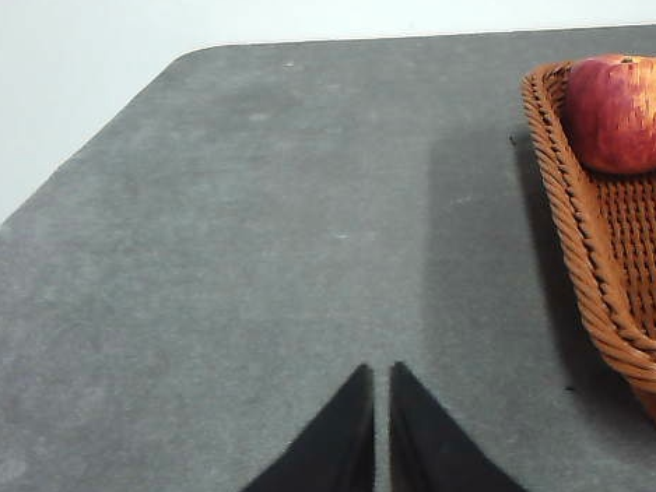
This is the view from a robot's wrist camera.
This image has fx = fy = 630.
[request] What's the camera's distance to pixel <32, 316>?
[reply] 35.1cm.
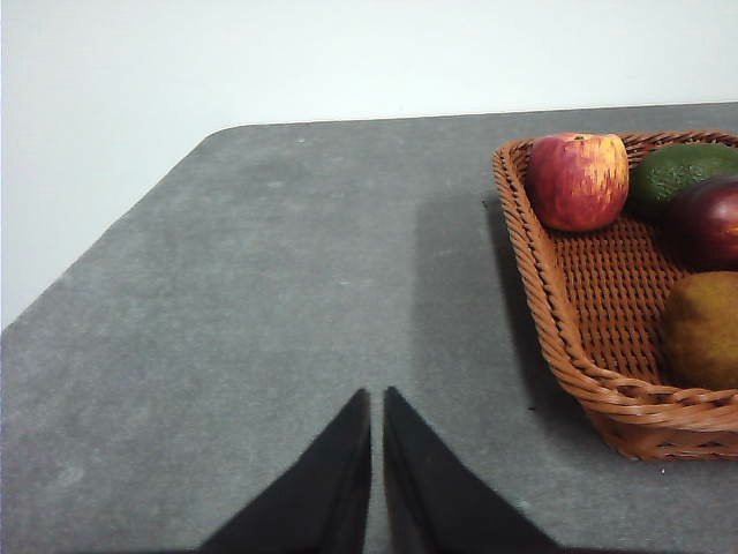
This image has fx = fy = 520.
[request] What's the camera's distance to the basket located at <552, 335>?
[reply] 22.3cm.
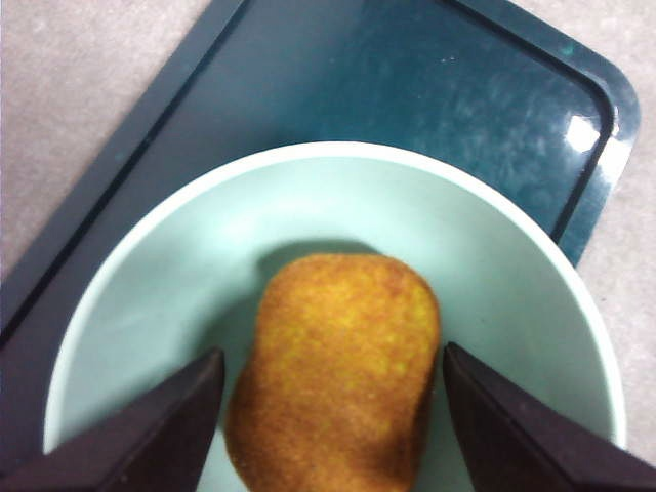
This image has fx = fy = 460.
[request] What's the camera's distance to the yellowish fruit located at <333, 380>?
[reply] 11.2cm.
